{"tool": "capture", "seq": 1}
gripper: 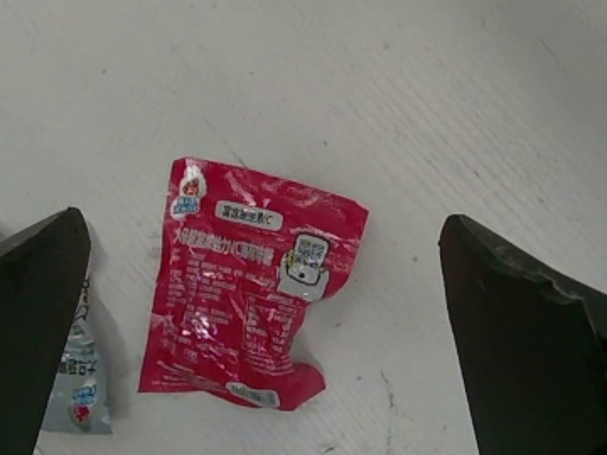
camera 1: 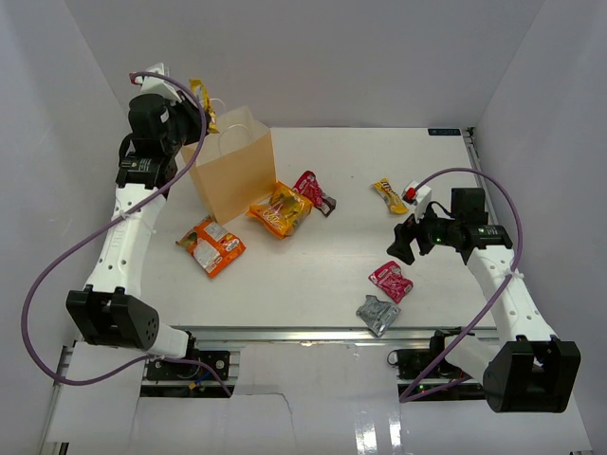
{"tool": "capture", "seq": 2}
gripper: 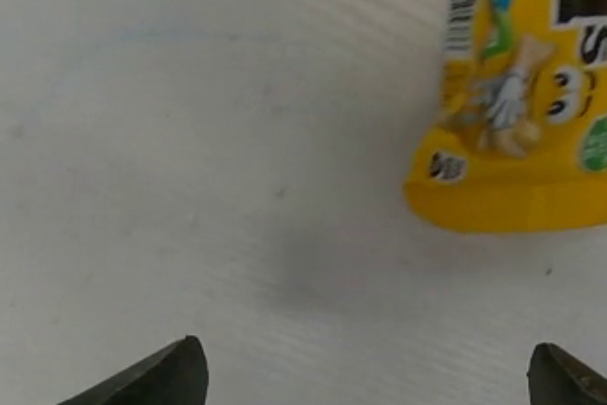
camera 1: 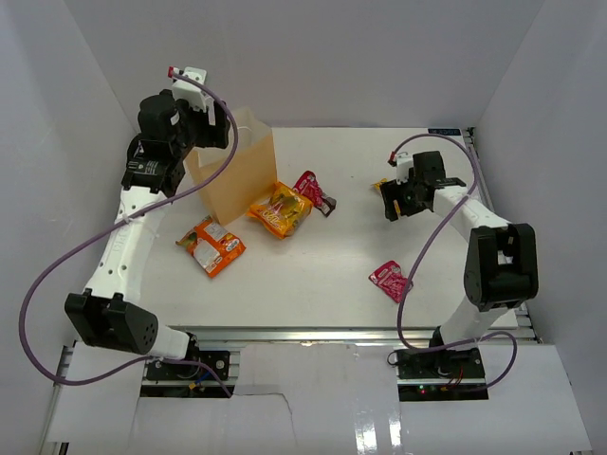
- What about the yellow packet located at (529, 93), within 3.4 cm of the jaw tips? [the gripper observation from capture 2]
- nope
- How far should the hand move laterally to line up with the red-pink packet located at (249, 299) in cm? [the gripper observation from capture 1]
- left by 1.1 cm
